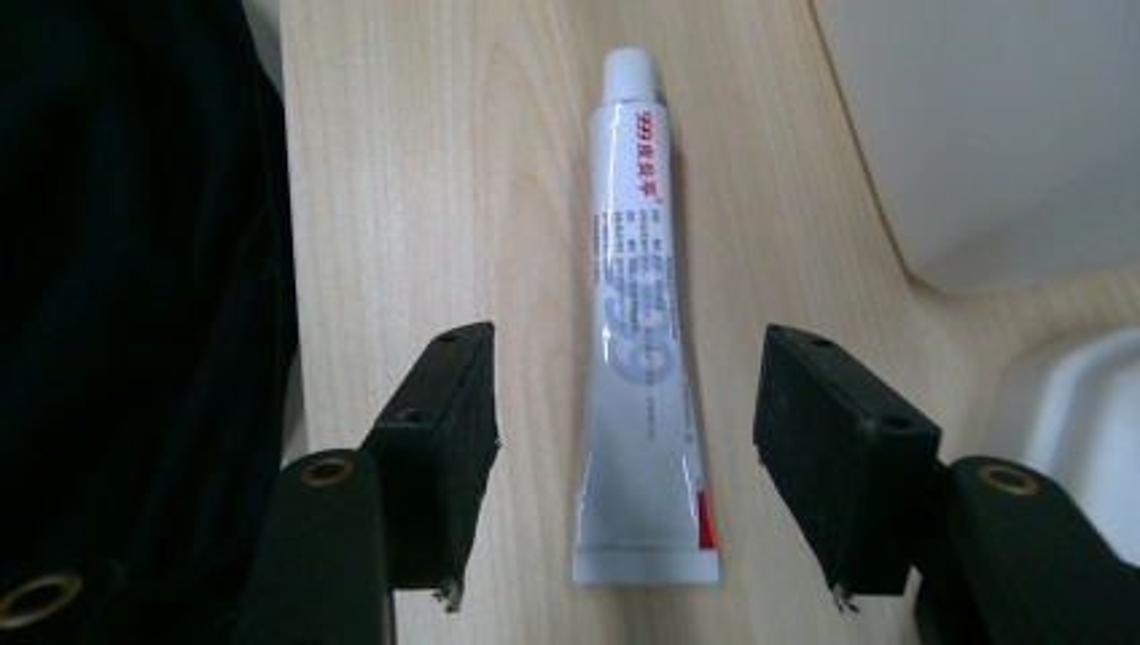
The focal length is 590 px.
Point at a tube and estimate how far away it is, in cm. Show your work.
Pixel: (643, 323)
Opposite edges: (645, 52), (645, 584)
Size in pixels = 584 − 52 = 532 px
Physical size ≈ 13.7 cm
Distance = focal length × physical size / size in pixels = 590 × 13.7 / 532 = 15.2 cm
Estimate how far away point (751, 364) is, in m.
0.154
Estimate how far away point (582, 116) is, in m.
0.172
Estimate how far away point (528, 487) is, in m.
0.151
